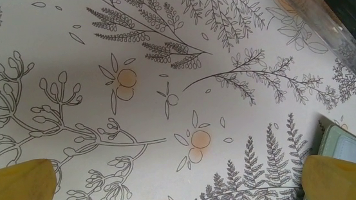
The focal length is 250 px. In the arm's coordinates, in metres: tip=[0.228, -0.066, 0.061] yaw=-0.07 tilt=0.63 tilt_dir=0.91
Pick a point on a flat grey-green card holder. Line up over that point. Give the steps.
Flat grey-green card holder: at (345, 147)
Spot straight below the gripper: (144, 143)
Gap right in the picture: about 0.157 m
Gap up in the picture: about -0.016 m
Picture right, in the arm's axes = (cos(yaw), sin(yaw)) = (cos(-0.07), sin(-0.07)) = (0.998, -0.070)
Picture up, in the arm's axes = (-sin(yaw), cos(yaw)) = (0.070, 0.998)
Move = gap right * picture right + gap up * picture up = 0.157 * (0.998, -0.070) + (-0.016) * (0.070, 0.998) = (0.156, -0.027) m
Goal = tip + move = (0.228, -0.066) + (0.156, -0.027) = (0.384, -0.093) m
Distance to move = sqrt(0.156^2 + (-0.027)^2) = 0.158 m
Lined up before the move (within 0.02 m)? 0.158 >= 0.02, so no
